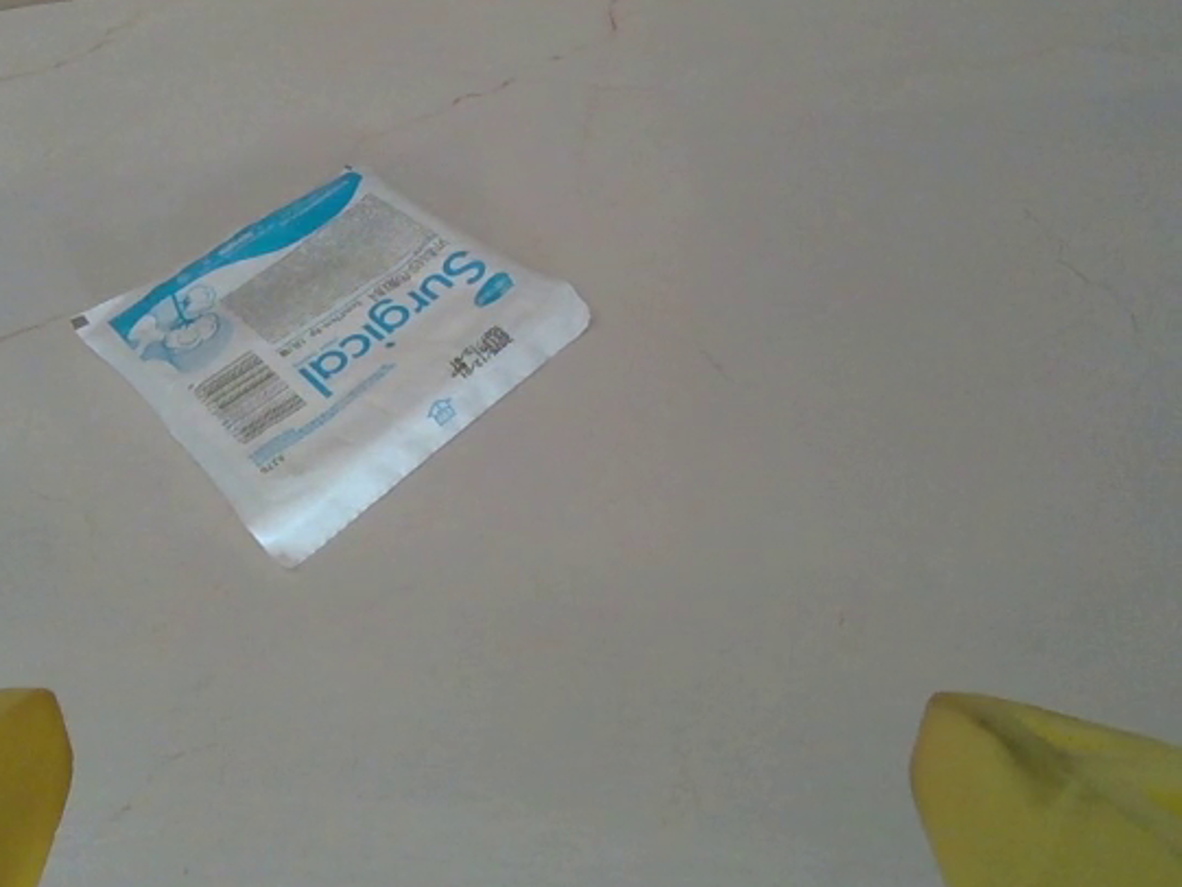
Question: need width of the white-and-blue sachet
Report lengths in mm. Number only.
Answer: 92

